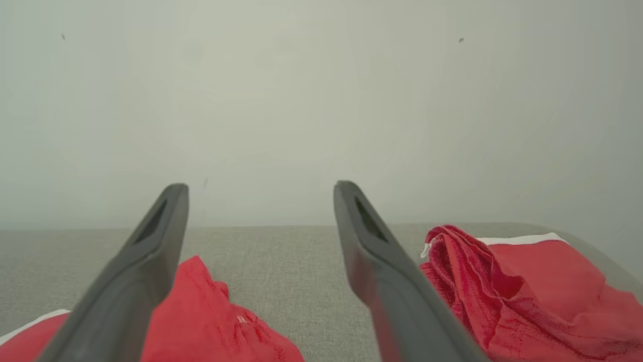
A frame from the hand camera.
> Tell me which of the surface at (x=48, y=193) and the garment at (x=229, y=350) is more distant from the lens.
The surface at (x=48, y=193).
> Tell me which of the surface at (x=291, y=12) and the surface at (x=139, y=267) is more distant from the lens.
The surface at (x=291, y=12).
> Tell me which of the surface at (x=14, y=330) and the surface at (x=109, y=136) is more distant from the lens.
The surface at (x=109, y=136).
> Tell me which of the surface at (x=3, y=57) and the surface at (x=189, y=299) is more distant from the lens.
The surface at (x=3, y=57).
